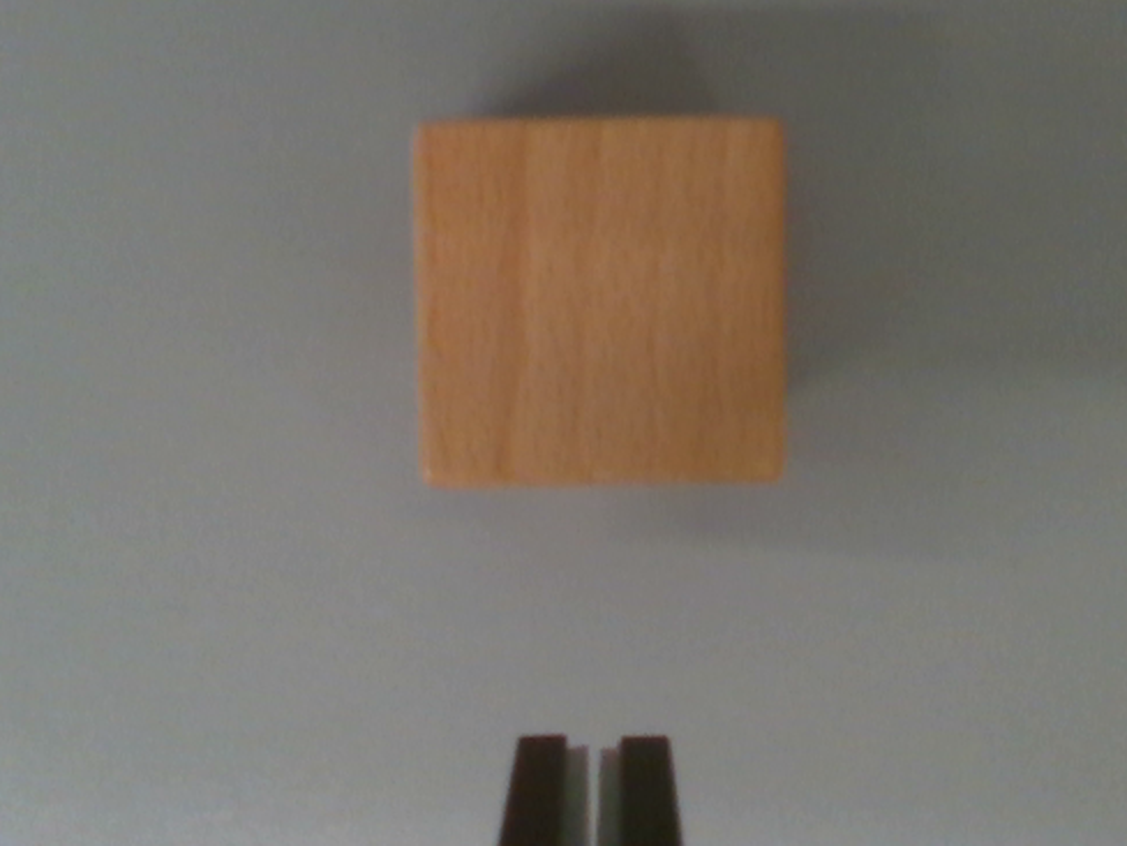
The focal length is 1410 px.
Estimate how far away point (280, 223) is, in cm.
20.7
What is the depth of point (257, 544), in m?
0.210
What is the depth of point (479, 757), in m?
0.213
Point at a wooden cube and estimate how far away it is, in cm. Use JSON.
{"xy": [603, 306], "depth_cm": 16.6}
